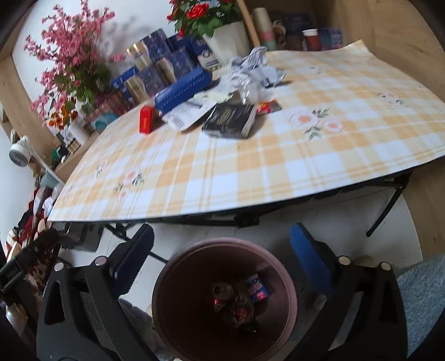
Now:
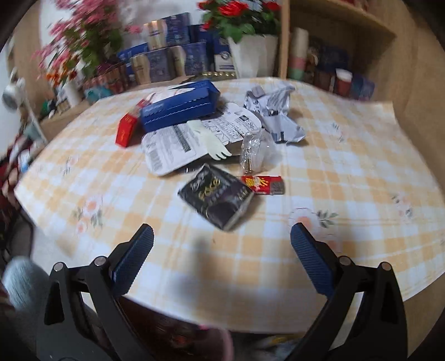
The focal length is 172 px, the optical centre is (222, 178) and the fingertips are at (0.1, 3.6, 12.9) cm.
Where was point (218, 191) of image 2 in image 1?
[230, 114]
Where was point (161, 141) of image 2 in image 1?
[178, 111]
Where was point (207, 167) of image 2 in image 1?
[218, 106]
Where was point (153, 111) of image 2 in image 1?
[165, 96]
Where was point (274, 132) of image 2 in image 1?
[261, 79]
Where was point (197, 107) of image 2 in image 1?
[198, 81]
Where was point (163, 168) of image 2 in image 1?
[186, 124]
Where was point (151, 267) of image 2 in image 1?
[193, 183]
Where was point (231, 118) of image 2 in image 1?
[226, 82]
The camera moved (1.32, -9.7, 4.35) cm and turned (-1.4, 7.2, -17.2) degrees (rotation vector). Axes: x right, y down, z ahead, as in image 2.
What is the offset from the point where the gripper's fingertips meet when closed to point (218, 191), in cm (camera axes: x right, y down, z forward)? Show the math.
In image 1: (230, 114)
Lens distortion: small
Without the rotation = (230, 114) rotated by (1.4, -7.2, 17.2) degrees = (228, 112)
Disparity in y = 112 - 191 = -79 px
Pixels from centre = 112 - 178 = -66 px
Depth = (focal length * move down - pixels from centre * move ahead) / disparity = (172 * (-9.7) - (-66) * 4.35) / (-79) = (-1668.4 - (-287.1)) / (-79) = -1381.3 / (-79) = 17.5 cm
Right of the camera = (x - centre x) * depth / focal length = (218 - 222) * 17.5 / 172 = -0.4 cm
Down from the camera = (y - centre y) * depth / focal length = (191 - 178) * 17.5 / 172 = 1.3 cm
Offset = (right, down, depth) - fingertips = (-0.4, 1.3, 17.5) - (0.1, 3.6, 12.9) = (-0.5, -2.3, 4.6) cm
Would closing now pinch that exact spot? no
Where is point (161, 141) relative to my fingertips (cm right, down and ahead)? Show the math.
In image 1: (178, 111)
Lens distortion: too large to triangulate
Estimated depth ~ 22.6 cm
Right of the camera ~ -8.6 cm
Down from the camera ~ -5.1 cm
Offset = (right, down, depth) - fingertips = (-8.6, -5.1, 22.6) - (0.1, 3.6, 12.9) = (-8.7, -8.7, 9.7) cm
Would closing now pinch that exact spot? no
